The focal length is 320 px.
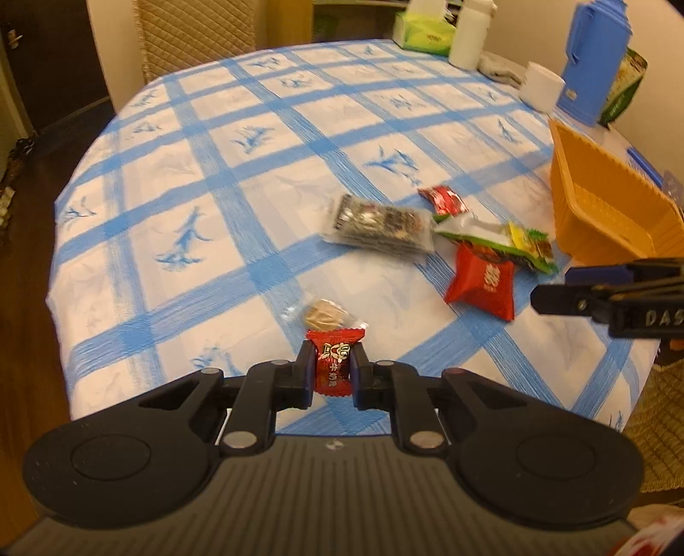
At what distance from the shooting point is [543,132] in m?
0.423

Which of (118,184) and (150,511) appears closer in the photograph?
(150,511)

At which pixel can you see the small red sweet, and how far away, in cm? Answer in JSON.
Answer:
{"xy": [336, 364], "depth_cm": 13.7}

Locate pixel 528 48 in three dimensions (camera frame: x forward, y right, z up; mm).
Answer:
(946, 858, 975)

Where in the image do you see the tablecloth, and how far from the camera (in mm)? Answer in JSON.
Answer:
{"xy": [240, 180], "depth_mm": 287}

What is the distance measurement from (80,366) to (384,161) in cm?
33.7

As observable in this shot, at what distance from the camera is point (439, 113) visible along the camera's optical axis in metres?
0.398

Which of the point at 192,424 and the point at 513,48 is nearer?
the point at 192,424

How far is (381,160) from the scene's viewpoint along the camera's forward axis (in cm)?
31.7

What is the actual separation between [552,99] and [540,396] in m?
0.570

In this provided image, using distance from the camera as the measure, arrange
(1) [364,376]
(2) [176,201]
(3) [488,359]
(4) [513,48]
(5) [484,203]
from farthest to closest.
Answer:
1. (4) [513,48]
2. (5) [484,203]
3. (2) [176,201]
4. (3) [488,359]
5. (1) [364,376]

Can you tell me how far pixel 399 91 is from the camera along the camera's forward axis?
0.430m

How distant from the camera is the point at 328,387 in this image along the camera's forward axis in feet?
0.446

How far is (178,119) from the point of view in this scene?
1.166ft

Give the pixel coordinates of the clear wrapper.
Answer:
(319, 314)

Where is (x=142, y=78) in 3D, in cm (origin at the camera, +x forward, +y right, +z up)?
(95.0, -78.4, 78.7)

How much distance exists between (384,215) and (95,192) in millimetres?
310

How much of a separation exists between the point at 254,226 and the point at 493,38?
156.8 cm

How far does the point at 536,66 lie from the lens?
0.442 meters

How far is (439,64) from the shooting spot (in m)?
0.544
